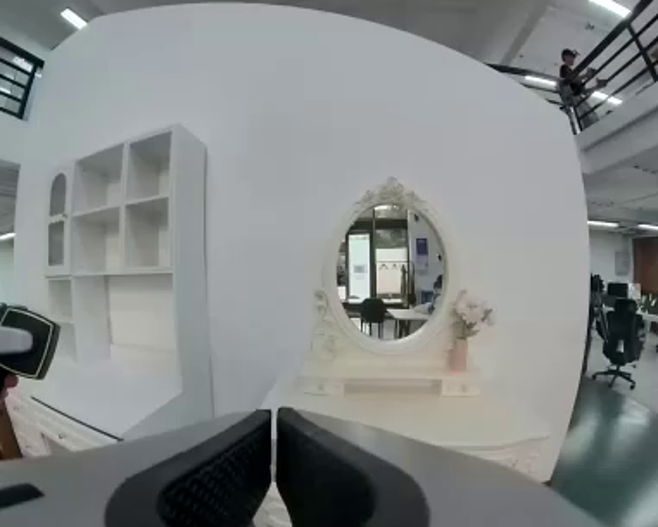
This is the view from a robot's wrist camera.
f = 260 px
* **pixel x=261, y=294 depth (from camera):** 113.3 centimetres
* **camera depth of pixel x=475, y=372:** 96.0 centimetres
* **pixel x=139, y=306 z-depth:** 118.9 centimetres
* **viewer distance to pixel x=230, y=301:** 114.2 centimetres
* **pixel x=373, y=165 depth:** 111.2 centimetres
